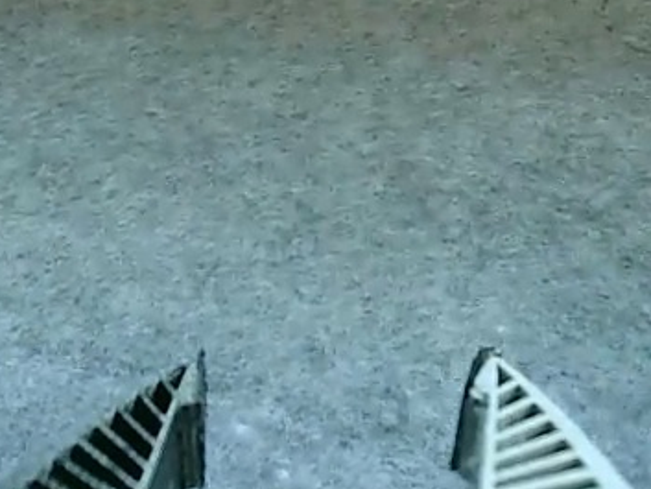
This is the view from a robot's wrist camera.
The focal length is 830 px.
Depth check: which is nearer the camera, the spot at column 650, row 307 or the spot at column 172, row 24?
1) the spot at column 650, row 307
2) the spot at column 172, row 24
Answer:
1
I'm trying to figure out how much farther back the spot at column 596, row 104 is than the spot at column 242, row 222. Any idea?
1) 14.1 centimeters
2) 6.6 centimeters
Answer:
2
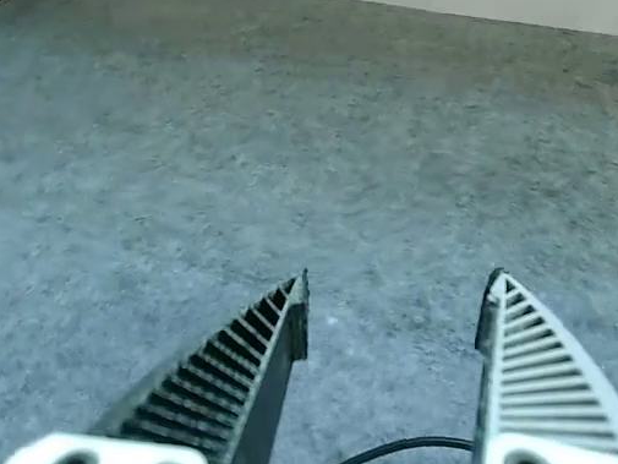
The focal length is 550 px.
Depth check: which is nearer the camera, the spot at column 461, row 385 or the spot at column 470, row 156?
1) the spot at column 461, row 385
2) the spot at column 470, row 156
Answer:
1
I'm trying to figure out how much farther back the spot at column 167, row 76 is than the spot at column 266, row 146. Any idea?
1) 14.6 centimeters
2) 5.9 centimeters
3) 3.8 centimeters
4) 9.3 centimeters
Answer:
2
